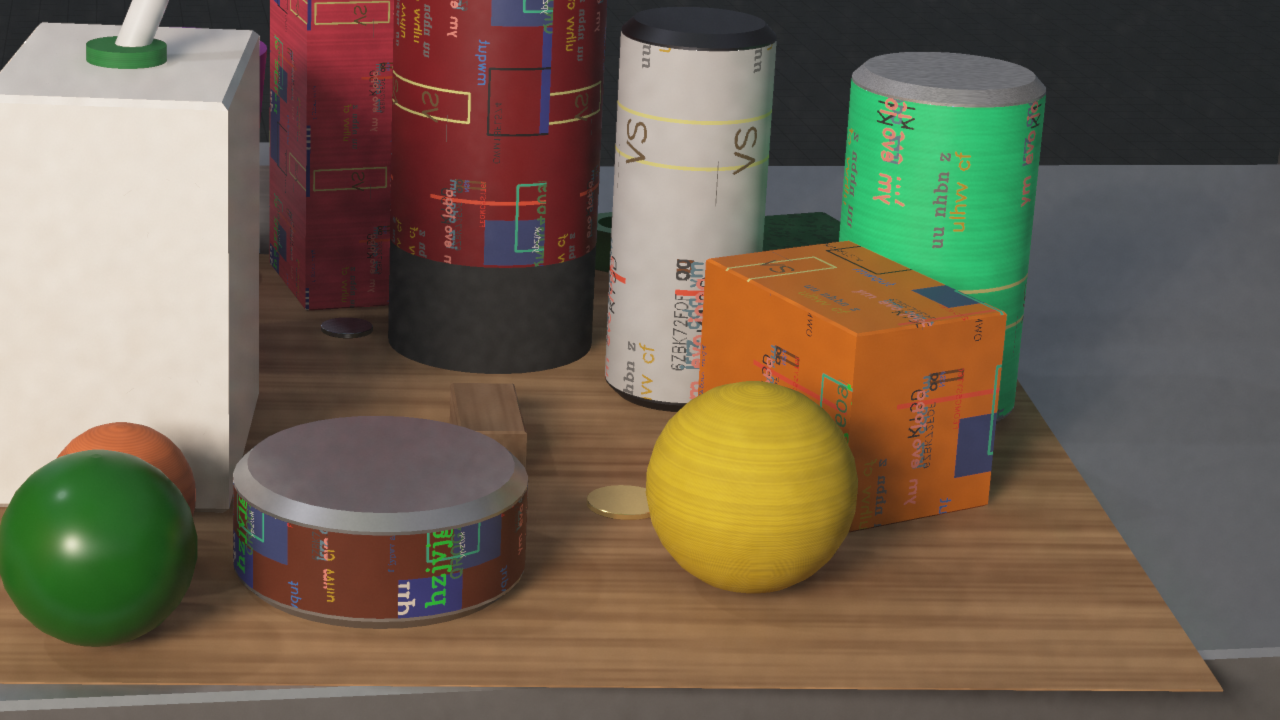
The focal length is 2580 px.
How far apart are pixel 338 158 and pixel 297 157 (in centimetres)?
1.9

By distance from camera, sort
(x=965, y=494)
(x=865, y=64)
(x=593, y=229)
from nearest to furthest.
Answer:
1. (x=965, y=494)
2. (x=865, y=64)
3. (x=593, y=229)

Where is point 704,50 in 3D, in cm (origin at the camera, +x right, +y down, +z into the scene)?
(2.1, -10.2, 85.5)

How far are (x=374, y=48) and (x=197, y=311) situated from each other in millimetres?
218

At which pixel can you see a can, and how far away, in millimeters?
[379,521], 709 millimeters

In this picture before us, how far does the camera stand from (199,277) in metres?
0.769

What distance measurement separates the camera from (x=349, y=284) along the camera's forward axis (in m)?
0.989

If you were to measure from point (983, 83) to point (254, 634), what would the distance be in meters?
0.314

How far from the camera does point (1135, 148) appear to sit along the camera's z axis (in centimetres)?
417.1

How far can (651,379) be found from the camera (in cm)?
89.4

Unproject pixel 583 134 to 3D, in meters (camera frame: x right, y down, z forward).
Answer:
(-0.020, -0.080, 0.918)

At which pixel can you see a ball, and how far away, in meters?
[97,548], 0.673 meters

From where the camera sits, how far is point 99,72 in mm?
782

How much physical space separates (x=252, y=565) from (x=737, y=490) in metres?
0.138

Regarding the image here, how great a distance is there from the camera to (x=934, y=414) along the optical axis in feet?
2.648

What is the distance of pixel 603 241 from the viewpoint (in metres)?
1.050

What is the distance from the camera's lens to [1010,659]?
0.723 m

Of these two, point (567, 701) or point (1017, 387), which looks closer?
point (567, 701)

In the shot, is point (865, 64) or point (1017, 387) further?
point (1017, 387)
